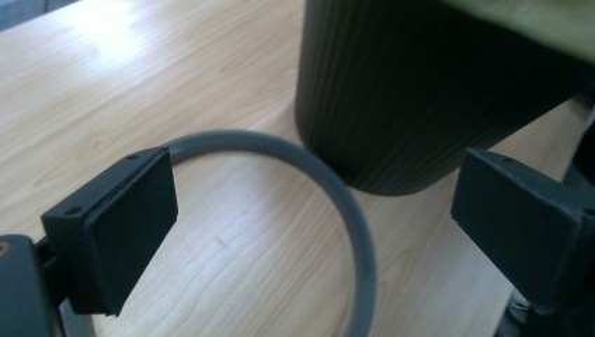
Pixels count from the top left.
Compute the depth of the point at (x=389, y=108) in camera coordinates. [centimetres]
Maybe 21 cm.

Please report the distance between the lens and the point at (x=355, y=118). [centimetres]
Approximately 24 cm.

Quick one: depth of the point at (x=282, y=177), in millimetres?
315 mm.

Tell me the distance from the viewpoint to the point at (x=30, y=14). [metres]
Approximately 1.20 m.

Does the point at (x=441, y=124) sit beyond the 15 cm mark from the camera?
yes

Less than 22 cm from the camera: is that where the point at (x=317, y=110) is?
no

